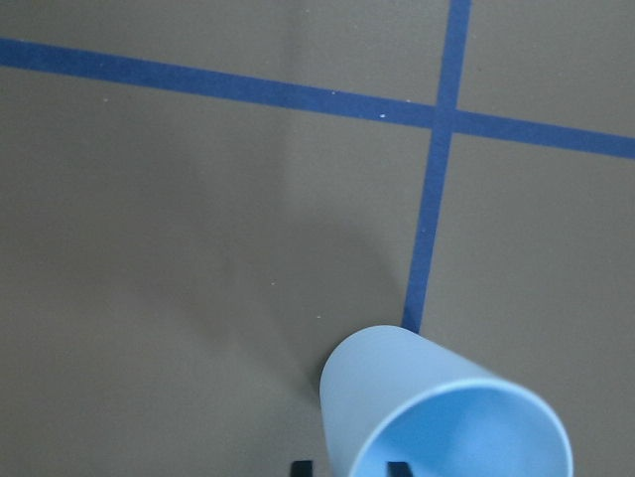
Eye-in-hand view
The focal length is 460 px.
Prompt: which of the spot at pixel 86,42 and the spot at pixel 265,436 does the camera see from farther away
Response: the spot at pixel 265,436

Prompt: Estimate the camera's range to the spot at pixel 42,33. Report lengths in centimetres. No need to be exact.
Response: 17 cm

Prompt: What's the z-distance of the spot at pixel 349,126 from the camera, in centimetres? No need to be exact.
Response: 20 cm

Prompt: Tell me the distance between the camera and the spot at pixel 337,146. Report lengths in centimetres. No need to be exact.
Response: 20 cm

